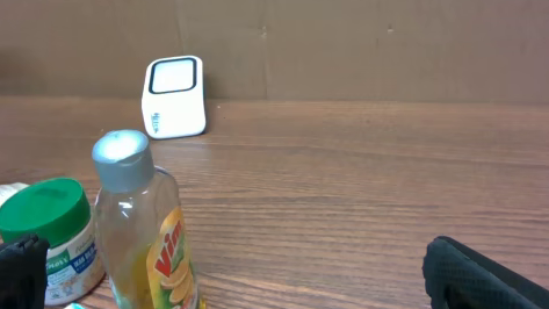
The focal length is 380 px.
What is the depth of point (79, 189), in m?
0.312
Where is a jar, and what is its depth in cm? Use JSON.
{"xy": [45, 210], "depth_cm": 29.0}
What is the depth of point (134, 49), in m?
0.698
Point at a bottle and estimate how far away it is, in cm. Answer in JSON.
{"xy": [141, 232], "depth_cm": 21.4}
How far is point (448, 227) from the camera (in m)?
0.343
